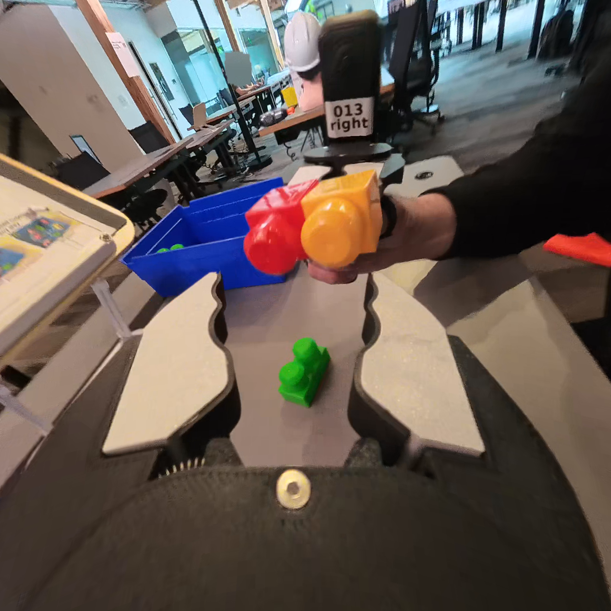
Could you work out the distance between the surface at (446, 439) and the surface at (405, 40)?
Roughly 2.479 metres.

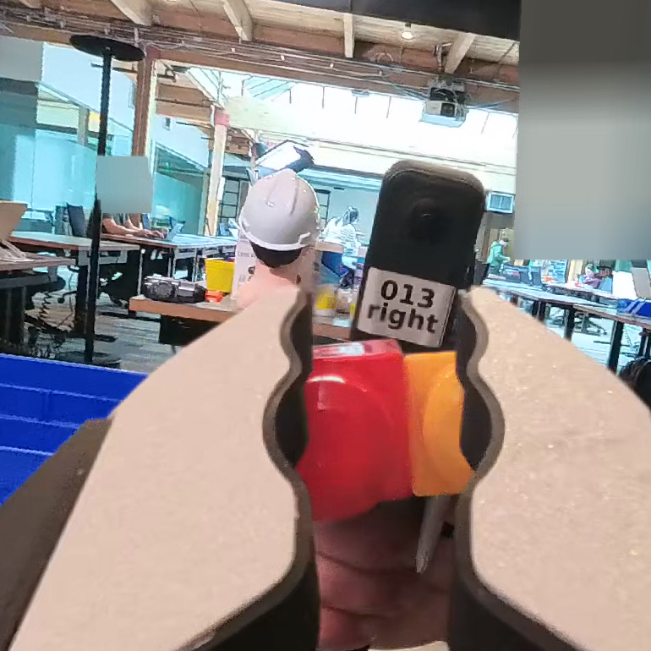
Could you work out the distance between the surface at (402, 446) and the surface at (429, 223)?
Roughly 0.166 metres.

